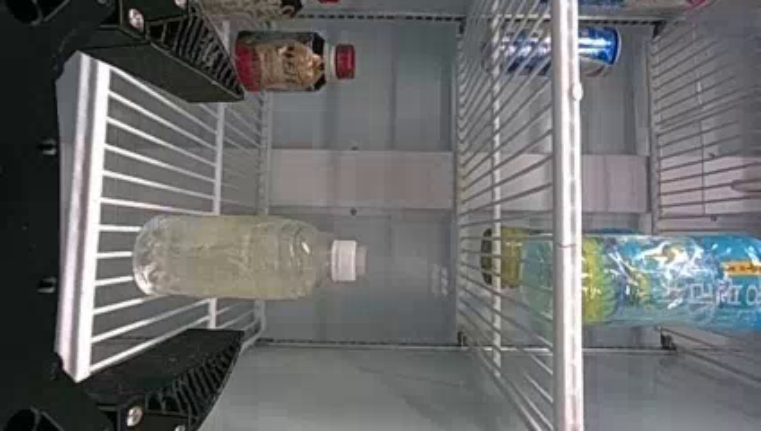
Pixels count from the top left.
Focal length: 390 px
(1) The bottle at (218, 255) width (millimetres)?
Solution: Maybe 58 millimeters.
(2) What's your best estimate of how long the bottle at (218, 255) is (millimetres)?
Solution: It's 161 millimeters long.
